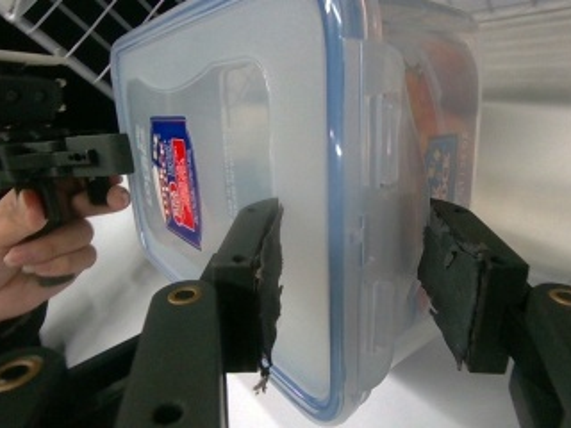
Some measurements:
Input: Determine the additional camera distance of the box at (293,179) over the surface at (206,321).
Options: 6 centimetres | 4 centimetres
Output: 4 centimetres
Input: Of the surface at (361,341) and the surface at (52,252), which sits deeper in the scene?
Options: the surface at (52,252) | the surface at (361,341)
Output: the surface at (52,252)
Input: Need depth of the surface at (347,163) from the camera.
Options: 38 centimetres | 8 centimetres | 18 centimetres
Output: 8 centimetres
